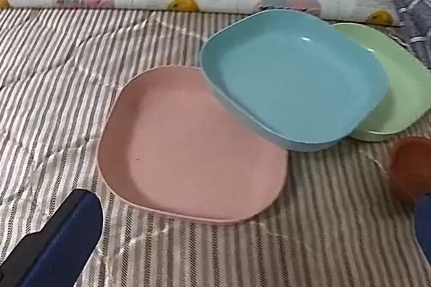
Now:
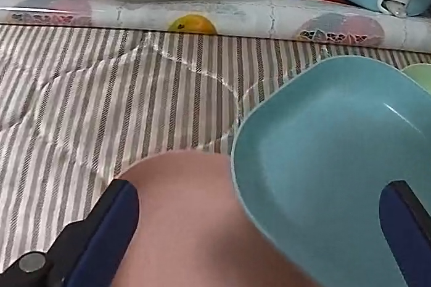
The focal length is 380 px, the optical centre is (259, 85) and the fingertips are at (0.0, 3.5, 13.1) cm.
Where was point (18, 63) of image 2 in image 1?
[61, 31]
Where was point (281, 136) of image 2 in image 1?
[234, 56]
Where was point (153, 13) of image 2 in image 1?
out of view
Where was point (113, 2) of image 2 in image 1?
out of view
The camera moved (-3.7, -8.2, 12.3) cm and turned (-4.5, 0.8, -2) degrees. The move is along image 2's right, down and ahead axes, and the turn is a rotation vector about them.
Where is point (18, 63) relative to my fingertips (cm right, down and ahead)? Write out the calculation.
Match in image 1: (61, 31)
Lens distortion: too large to triangulate
Depth by eye ≈ 25.8 cm
Right of the camera ≈ -19.2 cm
Down from the camera ≈ -1.8 cm
Offset = (right, down, depth) - fingertips = (-19.2, -1.8, 25.8) - (0.0, 3.5, 13.1) = (-19.2, -5.3, 12.7) cm
Between the fingers? no
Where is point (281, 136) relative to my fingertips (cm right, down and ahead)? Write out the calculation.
Match in image 1: (234, 56)
Lens distortion: small
With the camera's turn undone = (234, 56) rotated by (4.5, -0.8, 2) degrees = (230, 25)
Shift in y = 25 - 136 = -111 px
Pixels from centre = 25 - 85 = -60 px
Depth = (focal length * move down - pixels from centre * move ahead) / shift = (380 * (-8.2) - (-60) * 12.3) / (-111) = (-3116 - (-738)) / (-111) = -2378 / (-111) = 21.4 cm
Right of the camera = (x - centre x) * depth / focal length = (281 - 259) * 21.4 / 380 = 1.2 cm
Down from the camera = (y - centre y) * depth / focal length = (136 - 85) * 21.4 / 380 = 2.9 cm
Offset = (right, down, depth) - fingertips = (1.2, 2.9, 21.4) - (0.0, 3.5, 13.1) = (1.2, -0.6, 8.3) cm
Between the fingers? no
